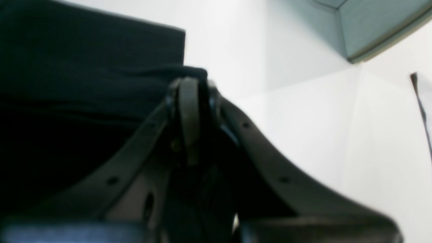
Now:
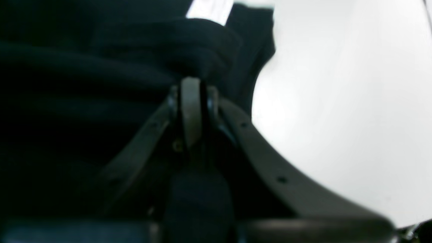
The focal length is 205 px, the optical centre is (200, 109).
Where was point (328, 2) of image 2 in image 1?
[326, 133]
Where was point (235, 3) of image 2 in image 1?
hidden
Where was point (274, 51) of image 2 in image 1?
hidden
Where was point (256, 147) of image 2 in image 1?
on the gripper
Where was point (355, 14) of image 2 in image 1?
[352, 143]
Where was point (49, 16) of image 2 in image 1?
[59, 169]
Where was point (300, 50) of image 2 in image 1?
hidden
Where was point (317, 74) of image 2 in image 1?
hidden
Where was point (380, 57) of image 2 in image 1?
[383, 188]
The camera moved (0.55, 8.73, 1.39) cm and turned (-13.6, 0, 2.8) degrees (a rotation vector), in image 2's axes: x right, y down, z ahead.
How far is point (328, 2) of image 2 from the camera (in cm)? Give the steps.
Match in image 1: (326, 133)
Lens distortion: small
Without the rotation = (326, 133) rotated by (13.6, 0, -2.8) degrees = (326, 78)
Parallax in y = 78 - 2 = 76 px
Pixels from centre = 78 - 109 = -31 px
Depth = (focal length * move down - pixels from centre * move ahead) / parallax = (205 * 8.73 - (-31) * 1.39) / 76 = (1789.65 - (-43.09)) / 76 = 1832.74 / 76 = 24.1 cm
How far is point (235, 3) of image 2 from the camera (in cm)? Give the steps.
Match in image 1: hidden, so can't triangulate
Estimated depth: about 20.9 cm
